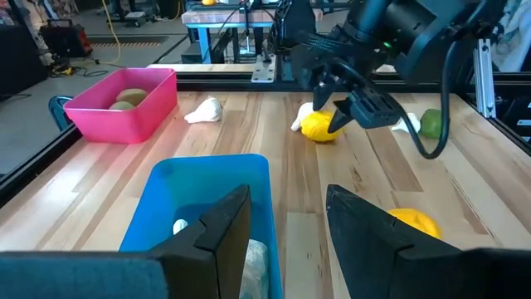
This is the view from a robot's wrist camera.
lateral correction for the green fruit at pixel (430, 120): right
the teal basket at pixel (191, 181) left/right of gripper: left
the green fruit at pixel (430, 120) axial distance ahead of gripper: 32 cm
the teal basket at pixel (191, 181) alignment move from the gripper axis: left 10 cm, down 9 cm
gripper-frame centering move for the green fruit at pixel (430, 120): right 25 cm, down 4 cm
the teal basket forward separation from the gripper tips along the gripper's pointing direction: 19 cm
